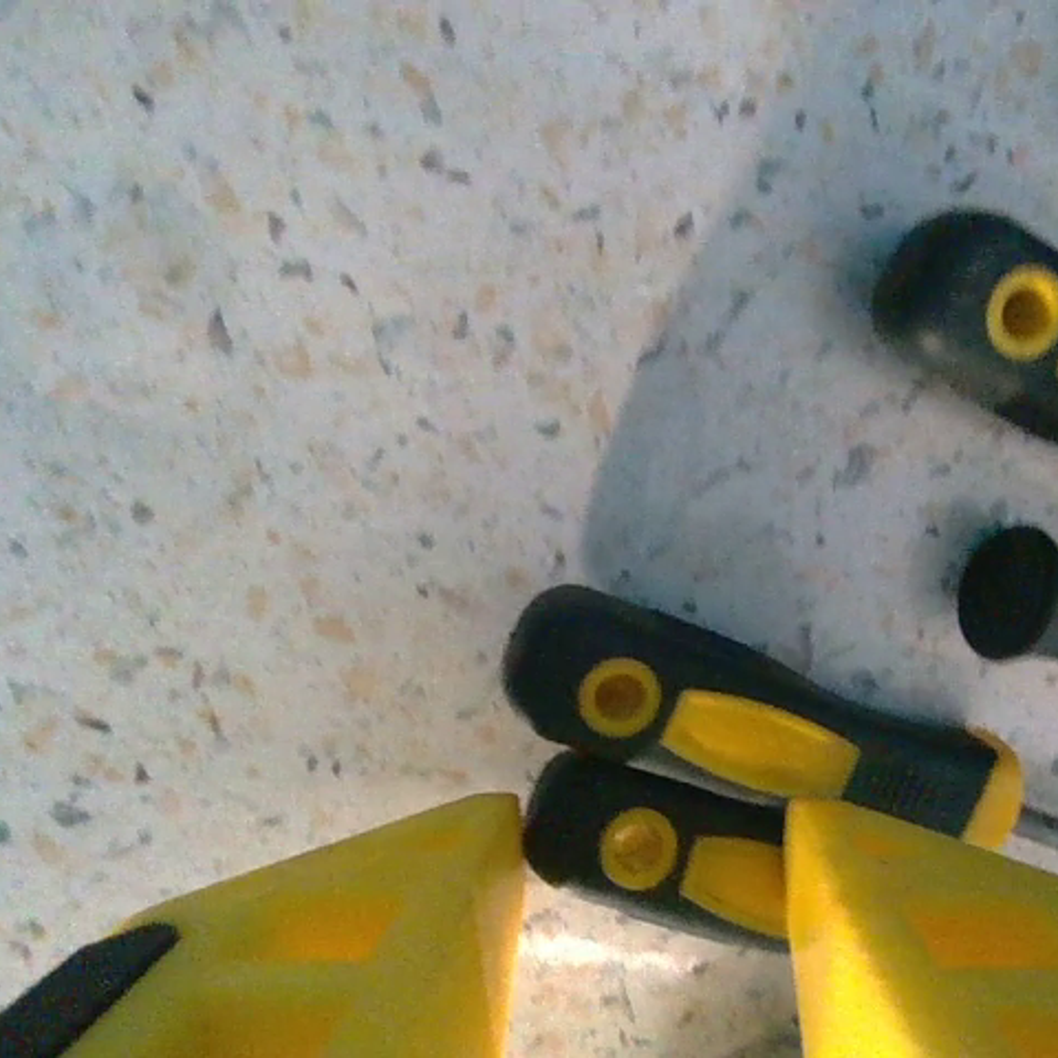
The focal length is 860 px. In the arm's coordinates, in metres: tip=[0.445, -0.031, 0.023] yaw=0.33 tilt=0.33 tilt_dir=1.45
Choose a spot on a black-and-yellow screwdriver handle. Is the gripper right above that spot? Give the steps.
Black-and-yellow screwdriver handle: at (664, 847)
Going straight down, the gripper lands at: (653, 843)
Error right in the image ≈ 0.000 m
Error up in the image ≈ 0.004 m
Image right, in the arm's axes = (cos(yaw), sin(yaw)) = (cos(0.33), sin(0.33)) = (0.946, 0.324)
Image up, in the arm's axes = (-sin(yaw), cos(yaw)) = (-0.324, 0.946)
Move = error right * image right + error up * image up = 0.000 * (0.946, 0.324) + 0.004 * (-0.324, 0.946) = (-0.001, 0.004) m
Goal = tip + move = (0.445, -0.031) + (-0.001, 0.004) = (0.444, -0.027) m
Length of the move = sqrt((-0.001)^2 + 0.004^2) = 0.004 m
Lined up (within 0.02 m)? 0.004 < 0.02, so yes
